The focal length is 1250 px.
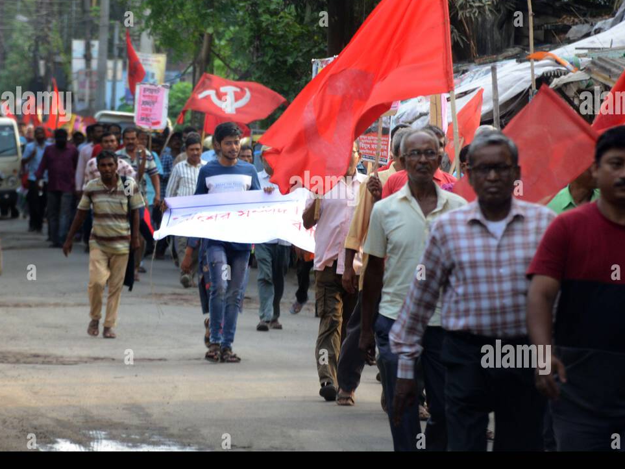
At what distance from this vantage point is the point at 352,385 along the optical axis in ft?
28.1

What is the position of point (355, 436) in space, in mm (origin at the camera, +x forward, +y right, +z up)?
(7545, 263, -1222)

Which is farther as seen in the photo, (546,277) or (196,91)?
(196,91)

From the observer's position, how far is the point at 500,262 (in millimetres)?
4885

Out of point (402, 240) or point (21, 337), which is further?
point (21, 337)

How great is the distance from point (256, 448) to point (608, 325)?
3155 millimetres

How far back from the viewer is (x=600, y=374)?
4.46 metres

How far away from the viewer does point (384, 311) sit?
6.23 m

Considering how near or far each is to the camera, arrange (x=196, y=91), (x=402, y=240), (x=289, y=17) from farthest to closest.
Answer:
1. (x=289, y=17)
2. (x=196, y=91)
3. (x=402, y=240)

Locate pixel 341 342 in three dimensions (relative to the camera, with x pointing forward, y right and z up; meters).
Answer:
(9.35, 0.21, -0.81)

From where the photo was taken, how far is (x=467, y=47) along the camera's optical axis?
773 inches

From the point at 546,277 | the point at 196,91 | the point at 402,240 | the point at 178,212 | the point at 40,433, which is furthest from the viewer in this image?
the point at 196,91

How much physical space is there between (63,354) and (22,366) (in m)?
0.69

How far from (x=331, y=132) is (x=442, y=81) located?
2.92 ft

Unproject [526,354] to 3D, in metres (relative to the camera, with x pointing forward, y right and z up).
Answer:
(4.81, 0.83, -0.47)

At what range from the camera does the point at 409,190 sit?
6.09 m

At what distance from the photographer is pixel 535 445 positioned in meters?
5.07

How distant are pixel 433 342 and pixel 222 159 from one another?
5216 millimetres

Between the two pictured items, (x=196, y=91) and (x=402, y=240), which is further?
(x=196, y=91)

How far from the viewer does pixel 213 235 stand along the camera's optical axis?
10314mm

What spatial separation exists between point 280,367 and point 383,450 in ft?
10.4

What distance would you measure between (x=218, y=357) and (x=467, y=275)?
227 inches

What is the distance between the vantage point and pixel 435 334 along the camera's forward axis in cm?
574
